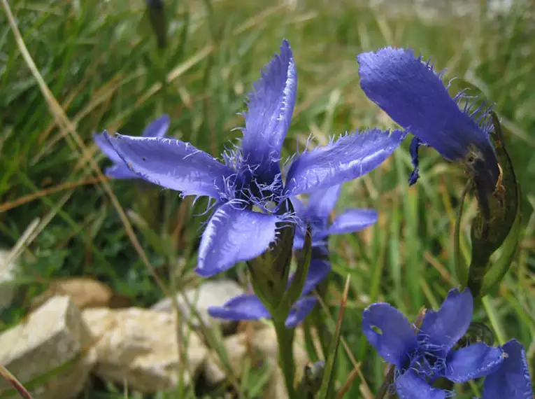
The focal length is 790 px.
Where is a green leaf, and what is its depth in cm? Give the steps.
Pixel: (298, 275)
Edge pixels: (284, 317), (309, 225)
Size in pixels = √((309 − 284)² + (317 − 225)²) = 95 px
Physical size ≈ 1.7 cm
Depth = focal length × physical size / size in pixels = 790 × 1.7 / 95 = 14.1 cm
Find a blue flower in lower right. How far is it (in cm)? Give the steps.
Pixel: (429, 346)
Edge pixels: (362, 330), (503, 360)
Size in pixels = √((503 − 362)² + (360 − 330)²) = 144 px
Physical size ≈ 2.6 cm
Depth = focal length × physical size / size in pixels = 790 × 2.6 / 144 = 14.3 cm
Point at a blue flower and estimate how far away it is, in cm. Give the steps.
Pixel: (253, 169)
Edge pixels: (146, 179), (400, 131)
Size in pixels = √((400 − 146)² + (179 − 131)²) = 258 px
Physical size ≈ 4.5 cm
Depth = focal length × physical size / size in pixels = 790 × 4.5 / 258 = 13.8 cm
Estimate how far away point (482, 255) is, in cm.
14.5
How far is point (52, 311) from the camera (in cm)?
21.0
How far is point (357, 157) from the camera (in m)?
0.132
